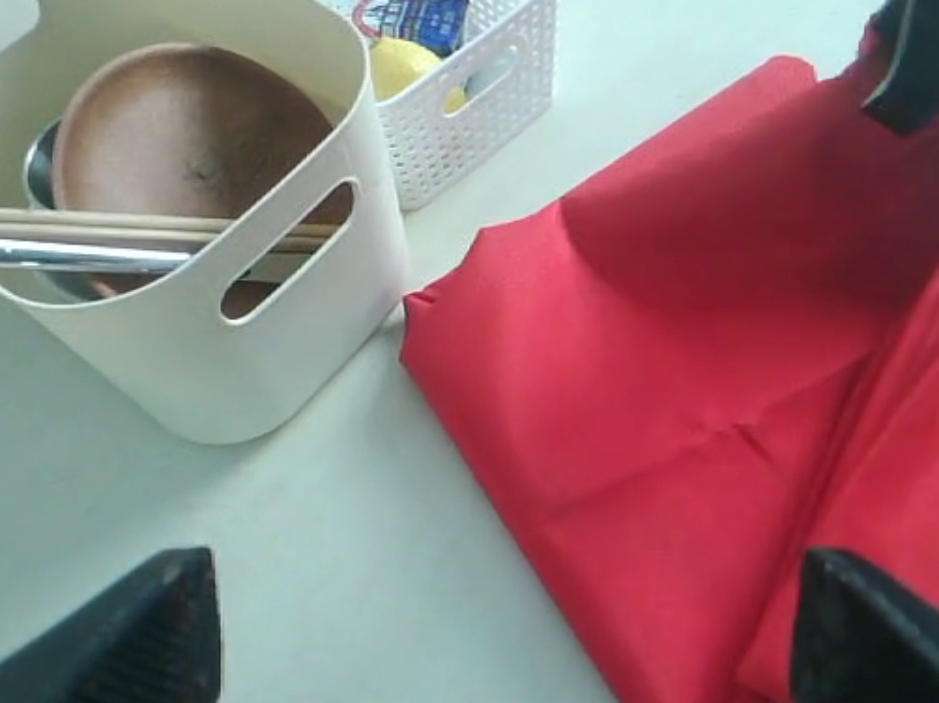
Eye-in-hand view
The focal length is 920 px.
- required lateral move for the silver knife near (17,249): left
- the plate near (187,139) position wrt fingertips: left: 142 millimetres / up: 22 millimetres / forward: 324 millimetres
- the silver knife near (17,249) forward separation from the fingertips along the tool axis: 237 millimetres
